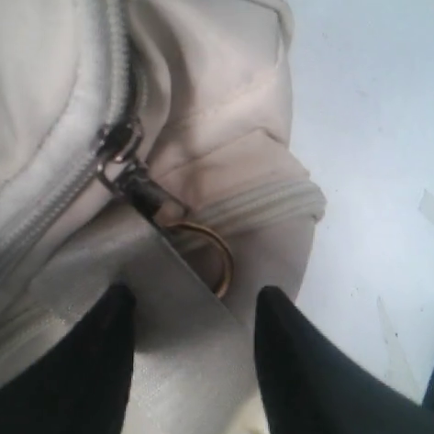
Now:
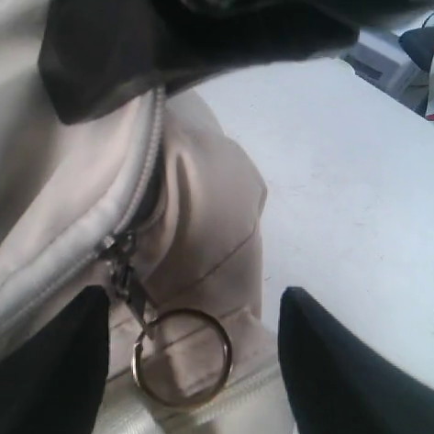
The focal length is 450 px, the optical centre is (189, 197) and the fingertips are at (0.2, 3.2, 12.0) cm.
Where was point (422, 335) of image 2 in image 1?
[408, 208]
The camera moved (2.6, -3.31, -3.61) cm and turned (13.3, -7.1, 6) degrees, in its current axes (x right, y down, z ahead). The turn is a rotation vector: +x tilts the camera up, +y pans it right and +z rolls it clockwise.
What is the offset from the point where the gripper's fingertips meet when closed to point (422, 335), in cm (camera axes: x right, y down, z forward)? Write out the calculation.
Match in image 1: (408, 208)
Lens distortion: small
With the camera's turn undone = (408, 208) rotated by (-13.3, 7.1, -6) degrees = (495, 291)
Disparity in x = 495 - 422 = 73 px
Pixels from centre = 495 - 189 = 306 px
Depth = (focal length * move right - pixels from centre * move ahead) / disparity = (450 * 2.6 - 306 * (-3.61)) / 73 = (1170 - (-1104.66)) / 73 = 2274.66 / 73 = 31.2 cm
Right of the camera ~ 16.0 cm
Down from the camera ~ 9.4 cm
From the fingertips = (right, down, depth) - fingertips = (16.0, 9.4, 31.2) - (0.2, 3.2, 12.0) = (15.8, 6.2, 19.2) cm
Would the fingertips close on that exact spot? no
